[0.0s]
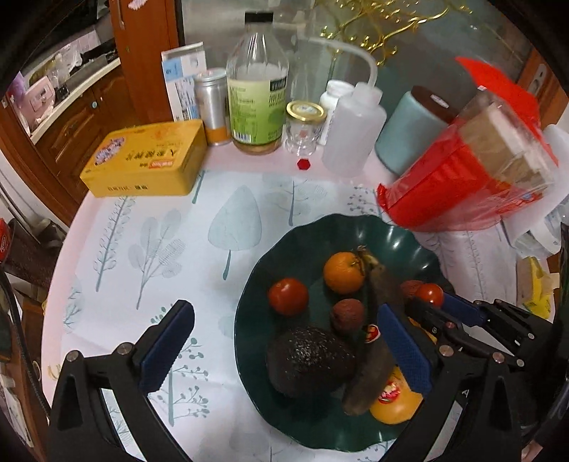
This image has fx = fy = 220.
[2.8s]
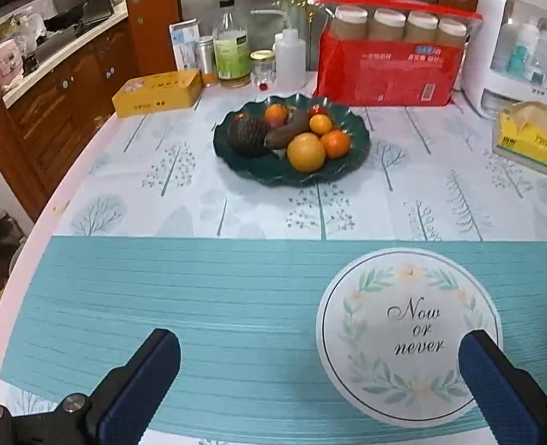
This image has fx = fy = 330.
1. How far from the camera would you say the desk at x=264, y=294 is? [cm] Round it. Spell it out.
thirty-four centimetres
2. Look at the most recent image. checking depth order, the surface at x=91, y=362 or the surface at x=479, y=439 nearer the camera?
the surface at x=479, y=439
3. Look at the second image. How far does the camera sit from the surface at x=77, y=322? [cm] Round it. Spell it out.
thirty-three centimetres
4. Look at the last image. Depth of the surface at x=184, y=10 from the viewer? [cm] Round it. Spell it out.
sixty-four centimetres
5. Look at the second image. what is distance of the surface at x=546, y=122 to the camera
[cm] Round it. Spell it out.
forty-two centimetres
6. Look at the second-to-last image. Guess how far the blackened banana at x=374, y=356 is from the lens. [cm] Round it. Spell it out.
fourteen centimetres
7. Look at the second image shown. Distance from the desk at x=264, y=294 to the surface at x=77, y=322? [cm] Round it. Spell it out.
twenty-three centimetres
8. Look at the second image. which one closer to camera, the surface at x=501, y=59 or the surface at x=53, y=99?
the surface at x=501, y=59
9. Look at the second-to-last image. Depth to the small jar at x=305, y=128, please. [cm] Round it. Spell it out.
twenty-five centimetres
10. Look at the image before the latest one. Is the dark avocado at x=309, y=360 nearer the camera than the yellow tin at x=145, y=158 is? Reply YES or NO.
YES
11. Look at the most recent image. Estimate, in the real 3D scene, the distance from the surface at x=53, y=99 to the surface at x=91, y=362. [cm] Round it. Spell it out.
one hundred forty-two centimetres
